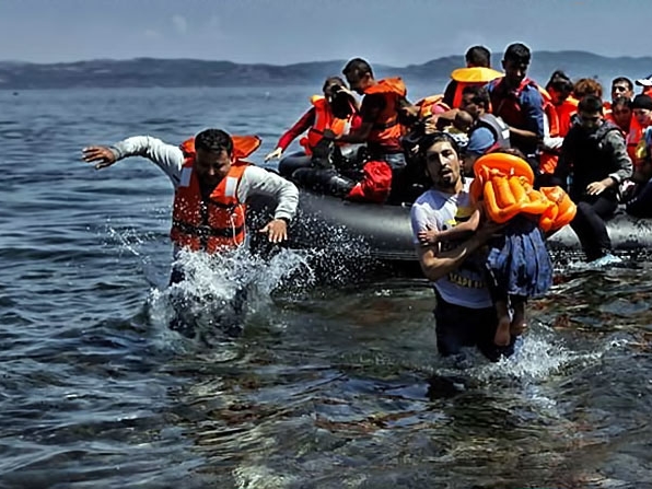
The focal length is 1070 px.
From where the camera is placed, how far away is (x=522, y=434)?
586cm

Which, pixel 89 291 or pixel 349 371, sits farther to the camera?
pixel 89 291

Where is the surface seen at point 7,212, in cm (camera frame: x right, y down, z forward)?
(-480, -48, 1613)

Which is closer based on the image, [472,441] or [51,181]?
[472,441]

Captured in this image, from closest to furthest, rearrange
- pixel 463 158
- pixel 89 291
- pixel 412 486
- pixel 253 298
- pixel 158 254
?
pixel 412 486 < pixel 463 158 < pixel 253 298 < pixel 89 291 < pixel 158 254

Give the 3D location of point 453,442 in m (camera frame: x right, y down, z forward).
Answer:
(0.69, 1.08, 5.82)

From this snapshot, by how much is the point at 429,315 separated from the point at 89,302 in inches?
133

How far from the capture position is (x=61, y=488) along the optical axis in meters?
5.47

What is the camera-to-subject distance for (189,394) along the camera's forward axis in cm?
691

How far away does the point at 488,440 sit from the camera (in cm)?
582

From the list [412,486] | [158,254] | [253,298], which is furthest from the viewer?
[158,254]

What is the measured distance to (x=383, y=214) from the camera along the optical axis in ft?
31.7

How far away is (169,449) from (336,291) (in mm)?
3873

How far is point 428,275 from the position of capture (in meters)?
5.77

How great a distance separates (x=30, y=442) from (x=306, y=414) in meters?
1.61

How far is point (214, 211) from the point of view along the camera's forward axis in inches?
304

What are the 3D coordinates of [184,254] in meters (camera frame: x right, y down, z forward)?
(-1.03, 0.07, 7.81)

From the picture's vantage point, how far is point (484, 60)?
1078cm

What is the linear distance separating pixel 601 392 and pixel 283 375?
2.11m

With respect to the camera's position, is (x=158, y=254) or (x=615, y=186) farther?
(x=158, y=254)

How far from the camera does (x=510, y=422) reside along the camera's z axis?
604 cm

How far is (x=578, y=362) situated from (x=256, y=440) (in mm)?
2354

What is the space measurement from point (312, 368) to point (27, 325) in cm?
297
